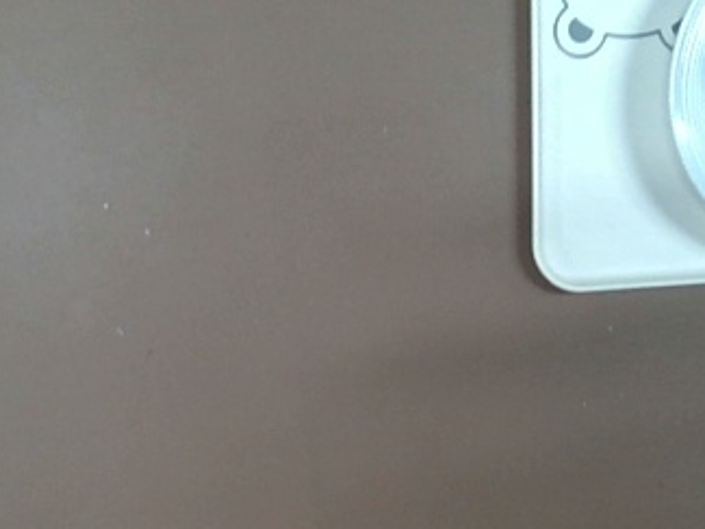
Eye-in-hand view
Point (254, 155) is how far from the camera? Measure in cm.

57.0 centimeters.

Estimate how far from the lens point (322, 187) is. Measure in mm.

577 millimeters.

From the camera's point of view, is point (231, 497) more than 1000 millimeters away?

No.

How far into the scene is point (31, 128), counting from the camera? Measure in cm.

55.2 centimeters.

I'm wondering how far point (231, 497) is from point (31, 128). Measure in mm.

288 millimeters.

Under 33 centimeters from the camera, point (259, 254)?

No.

